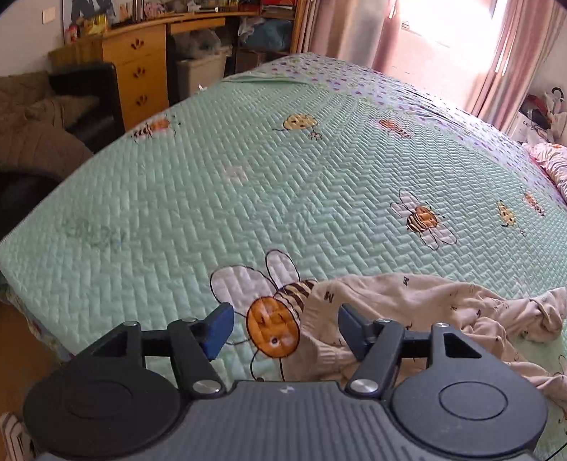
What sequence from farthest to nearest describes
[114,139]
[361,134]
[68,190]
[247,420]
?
[114,139]
[361,134]
[68,190]
[247,420]

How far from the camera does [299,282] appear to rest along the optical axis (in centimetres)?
32.1

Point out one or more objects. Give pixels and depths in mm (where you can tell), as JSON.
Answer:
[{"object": "quilted bedspread", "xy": [183, 198], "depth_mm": 389}, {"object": "crumpled cotton garment", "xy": [427, 309]}]

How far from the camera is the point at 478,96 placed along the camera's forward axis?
5.728 feet

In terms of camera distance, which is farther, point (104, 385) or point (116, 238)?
point (116, 238)

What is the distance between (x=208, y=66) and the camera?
1736 mm

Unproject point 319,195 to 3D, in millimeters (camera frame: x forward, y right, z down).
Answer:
(444, 59, -59)

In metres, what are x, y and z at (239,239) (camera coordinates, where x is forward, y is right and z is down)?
(0.351, -0.058, 0.012)

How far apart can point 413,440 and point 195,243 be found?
331 mm

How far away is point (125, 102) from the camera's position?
104.8 centimetres

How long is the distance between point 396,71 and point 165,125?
2.27 metres

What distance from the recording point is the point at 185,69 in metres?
1.60

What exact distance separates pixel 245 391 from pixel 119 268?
30.2 centimetres

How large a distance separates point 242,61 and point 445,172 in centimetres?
201.5

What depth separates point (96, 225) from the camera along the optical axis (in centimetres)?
32.5

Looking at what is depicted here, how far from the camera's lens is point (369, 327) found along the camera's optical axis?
0.330 ft

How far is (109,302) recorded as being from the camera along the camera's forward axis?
25.4cm

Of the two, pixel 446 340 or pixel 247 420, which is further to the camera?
pixel 446 340
